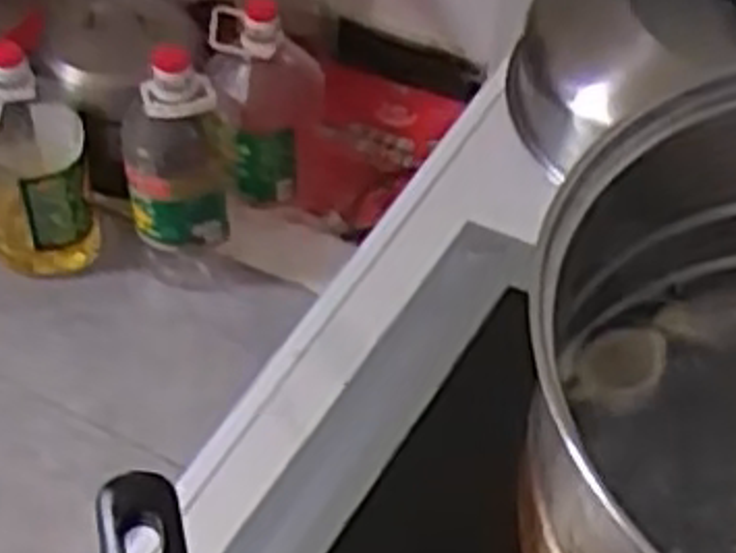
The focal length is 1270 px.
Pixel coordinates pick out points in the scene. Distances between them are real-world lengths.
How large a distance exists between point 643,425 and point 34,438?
4.172 ft

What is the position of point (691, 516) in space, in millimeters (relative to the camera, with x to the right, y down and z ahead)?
(133, 100, 542)

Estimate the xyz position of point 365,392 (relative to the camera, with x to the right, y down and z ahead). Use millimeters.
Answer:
(-1, 67, 734)

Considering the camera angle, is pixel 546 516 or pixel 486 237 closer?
pixel 546 516

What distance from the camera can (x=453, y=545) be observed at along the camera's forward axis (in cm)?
72.8

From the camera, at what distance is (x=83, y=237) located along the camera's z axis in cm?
183.6

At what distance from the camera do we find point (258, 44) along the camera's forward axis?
1.75 m

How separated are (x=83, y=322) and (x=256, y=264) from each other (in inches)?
11.48

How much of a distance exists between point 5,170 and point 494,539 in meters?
1.31

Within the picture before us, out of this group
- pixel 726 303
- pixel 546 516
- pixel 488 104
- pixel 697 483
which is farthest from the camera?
pixel 488 104

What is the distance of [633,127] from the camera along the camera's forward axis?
528mm

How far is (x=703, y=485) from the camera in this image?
1.812 ft

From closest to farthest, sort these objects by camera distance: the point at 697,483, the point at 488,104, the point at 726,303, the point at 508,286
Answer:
the point at 697,483
the point at 726,303
the point at 508,286
the point at 488,104

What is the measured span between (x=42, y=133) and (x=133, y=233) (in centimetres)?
19.8

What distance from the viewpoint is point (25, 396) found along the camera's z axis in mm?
1729

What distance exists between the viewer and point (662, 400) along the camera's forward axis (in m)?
0.59

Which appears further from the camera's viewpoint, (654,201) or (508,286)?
(508,286)

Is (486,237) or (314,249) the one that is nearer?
(486,237)

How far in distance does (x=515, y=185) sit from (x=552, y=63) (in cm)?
9.2

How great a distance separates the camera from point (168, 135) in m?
1.78

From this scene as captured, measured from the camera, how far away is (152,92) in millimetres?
1650

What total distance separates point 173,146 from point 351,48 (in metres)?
0.56

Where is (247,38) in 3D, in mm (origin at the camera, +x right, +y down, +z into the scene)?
(-167, -329, 1765)
